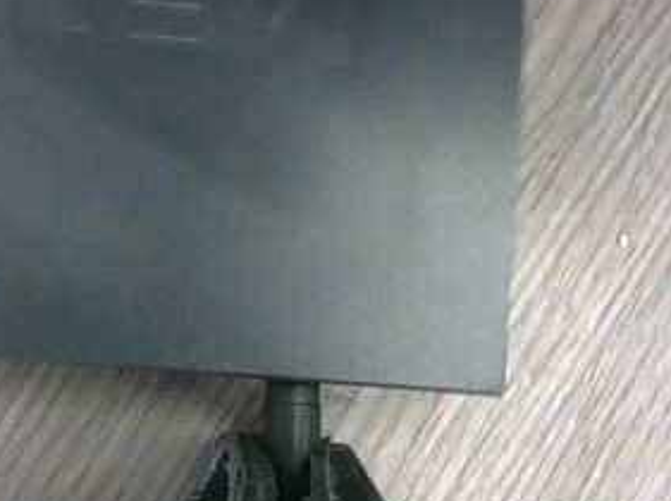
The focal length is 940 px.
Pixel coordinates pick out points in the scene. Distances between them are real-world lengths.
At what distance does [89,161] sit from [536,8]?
0.272 ft

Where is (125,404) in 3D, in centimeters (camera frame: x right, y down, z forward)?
(-3.4, 2.5, 14.9)

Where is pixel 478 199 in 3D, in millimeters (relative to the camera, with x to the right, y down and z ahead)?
(20, -7, 134)

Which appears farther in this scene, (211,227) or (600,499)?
(600,499)

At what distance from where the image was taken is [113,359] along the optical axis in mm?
126

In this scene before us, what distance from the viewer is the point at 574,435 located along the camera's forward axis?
0.157m

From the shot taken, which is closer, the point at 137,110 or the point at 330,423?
the point at 137,110

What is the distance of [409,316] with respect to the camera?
0.430 feet

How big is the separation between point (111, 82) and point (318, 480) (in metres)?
0.060

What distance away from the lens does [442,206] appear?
13.3cm

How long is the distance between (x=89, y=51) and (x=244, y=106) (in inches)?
0.86

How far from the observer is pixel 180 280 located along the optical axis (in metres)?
0.127

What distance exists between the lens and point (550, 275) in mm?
160

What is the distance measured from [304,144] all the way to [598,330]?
64 millimetres

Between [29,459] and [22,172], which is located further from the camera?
[29,459]

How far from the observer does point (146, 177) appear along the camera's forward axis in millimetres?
127

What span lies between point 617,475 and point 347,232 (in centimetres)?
6.7

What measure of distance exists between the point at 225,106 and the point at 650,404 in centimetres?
8.8

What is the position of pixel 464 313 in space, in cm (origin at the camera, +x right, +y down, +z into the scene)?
(1.8, 0.9, 13.3)

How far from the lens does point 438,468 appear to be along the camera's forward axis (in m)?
0.153

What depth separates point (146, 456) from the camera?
148 millimetres
